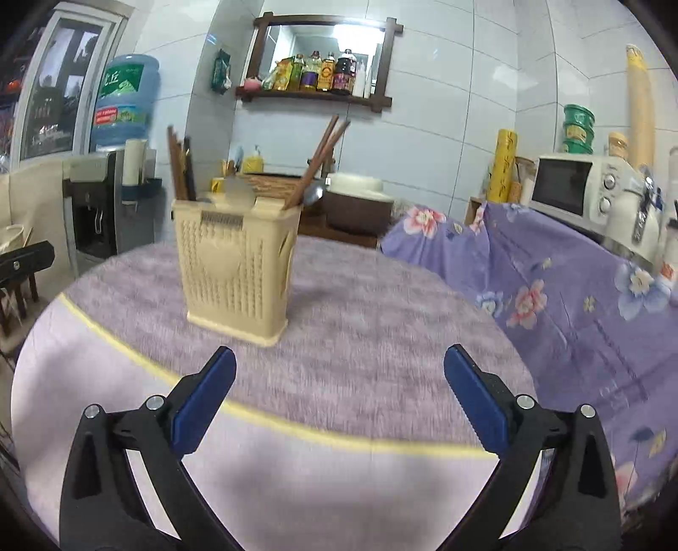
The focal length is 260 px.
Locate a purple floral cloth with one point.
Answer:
[572,297]

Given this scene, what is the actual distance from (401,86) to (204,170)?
1008 mm

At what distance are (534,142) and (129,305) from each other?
1.490 m

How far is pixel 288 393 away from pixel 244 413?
0.160 ft

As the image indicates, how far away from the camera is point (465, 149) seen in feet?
3.569

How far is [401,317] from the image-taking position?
1.267 ft

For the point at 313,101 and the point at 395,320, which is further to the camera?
the point at 313,101

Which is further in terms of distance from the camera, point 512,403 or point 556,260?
point 556,260

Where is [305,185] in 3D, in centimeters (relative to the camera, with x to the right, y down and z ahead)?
(-3.4, -8.8, 25.0)

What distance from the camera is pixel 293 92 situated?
96.5 centimetres

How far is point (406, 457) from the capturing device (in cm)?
17.1

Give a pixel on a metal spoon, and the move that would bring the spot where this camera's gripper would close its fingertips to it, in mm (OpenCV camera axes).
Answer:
(314, 194), offset (-28, -120, 135)

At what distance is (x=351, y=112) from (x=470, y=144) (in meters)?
0.608

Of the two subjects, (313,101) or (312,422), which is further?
(313,101)

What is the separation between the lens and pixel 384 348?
312 mm

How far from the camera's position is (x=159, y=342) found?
0.245 metres

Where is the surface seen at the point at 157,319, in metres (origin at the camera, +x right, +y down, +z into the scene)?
(-0.240, 0.061, 0.280)

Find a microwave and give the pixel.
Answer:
[568,191]

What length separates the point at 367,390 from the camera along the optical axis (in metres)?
0.245

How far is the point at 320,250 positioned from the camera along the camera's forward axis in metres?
0.611
